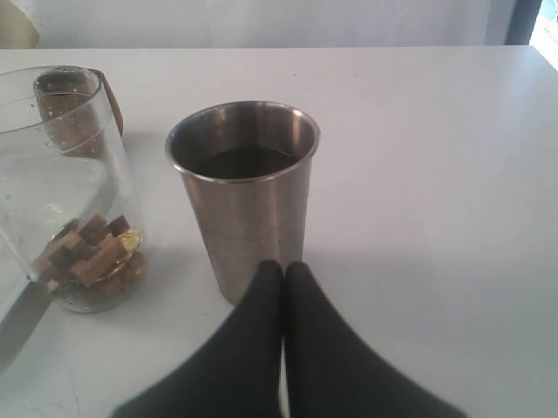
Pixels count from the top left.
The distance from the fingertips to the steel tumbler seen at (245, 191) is 10.3 centimetres.
